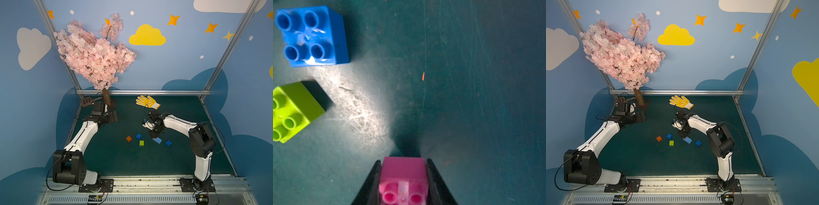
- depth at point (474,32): 3.7 in
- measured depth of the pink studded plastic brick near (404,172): 3.0 in
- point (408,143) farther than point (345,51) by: 1.1 in
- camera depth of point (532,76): 4.1 in
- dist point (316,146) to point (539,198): 9.0 in
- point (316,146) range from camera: 4.5 in
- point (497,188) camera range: 5.3 in
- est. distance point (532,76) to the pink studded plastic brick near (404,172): 4.7 in
